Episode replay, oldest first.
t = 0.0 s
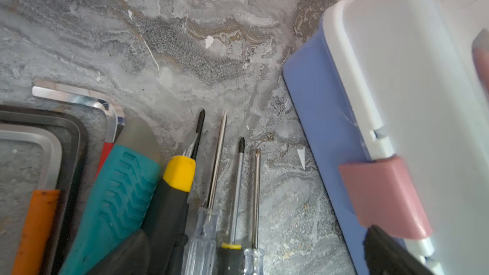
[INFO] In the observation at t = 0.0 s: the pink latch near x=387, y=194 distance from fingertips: 4.1 in.
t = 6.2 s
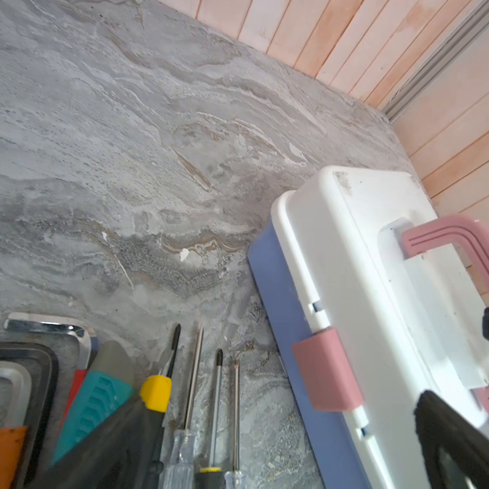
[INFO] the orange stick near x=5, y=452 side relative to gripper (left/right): Left.
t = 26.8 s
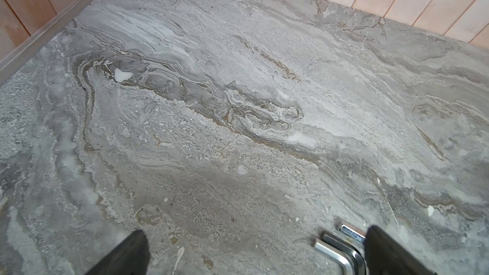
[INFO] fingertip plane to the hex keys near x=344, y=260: 2.4 in.
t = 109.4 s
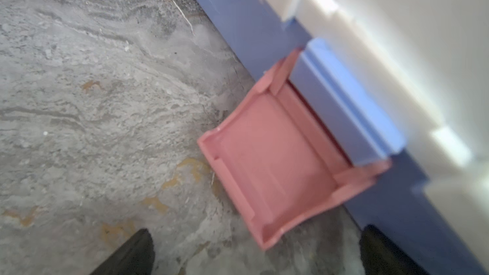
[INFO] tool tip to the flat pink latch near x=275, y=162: 1.4 in.
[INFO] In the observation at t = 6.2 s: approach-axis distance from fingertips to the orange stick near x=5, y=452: 0.9 in.
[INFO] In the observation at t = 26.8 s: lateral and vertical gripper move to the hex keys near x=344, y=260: Right by 3.3 in and down by 4.5 in.
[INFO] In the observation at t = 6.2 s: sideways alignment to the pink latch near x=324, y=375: Right by 1.3 in.
